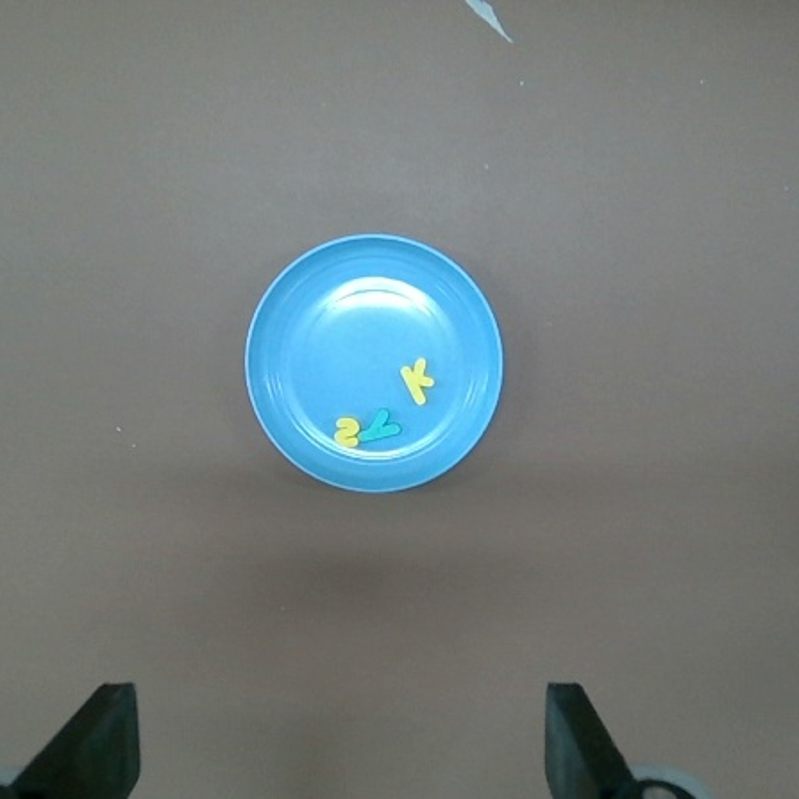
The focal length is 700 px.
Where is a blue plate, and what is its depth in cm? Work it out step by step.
Position in the image: (347, 331)
Edges: (245, 363), (503, 363)
Apparent size = 503 − 245 = 258 px
Real size ≈ 19.8 cm
Depth = focal length × real size ÷ apparent size = 700 × 19.8 ÷ 258 = 53.7 cm
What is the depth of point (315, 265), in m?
0.529
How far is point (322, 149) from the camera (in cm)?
53.1
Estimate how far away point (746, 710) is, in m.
0.601
